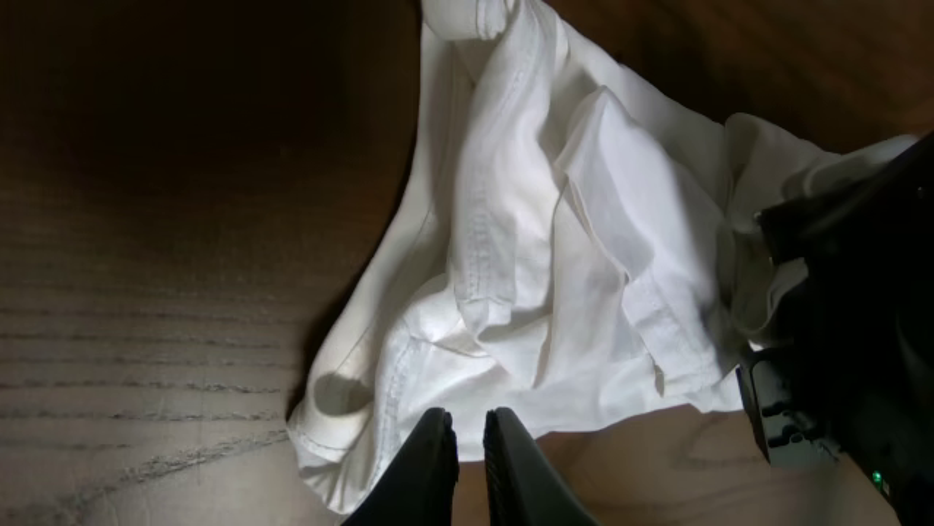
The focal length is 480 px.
> fingertips to the white garment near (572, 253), forward component along the tool axis only? No need to be exact. Don't use digits.
ten centimetres
> Could you work out how far sideways the hand has to go to line up with the white garment? No need to be exact. Don't use digits.
right four centimetres
